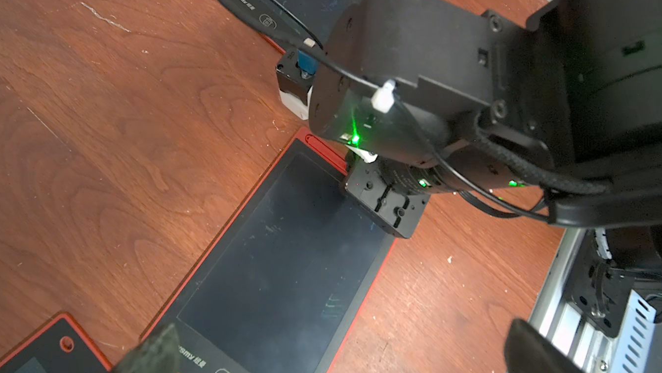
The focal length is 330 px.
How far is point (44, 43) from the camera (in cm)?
30.4
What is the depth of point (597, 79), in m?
0.123
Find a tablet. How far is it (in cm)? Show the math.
Position in the image: (262, 309)
Endpoints: (219, 234), (347, 331)
Apparent size = √((347 - 219)² + (331 - 234)²) = 161 px
Real size ≈ 14.0 cm
Distance = focal length · real size / apparent size = 330 · 14.0 / 161 = 28.7 cm
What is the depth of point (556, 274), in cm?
37.2
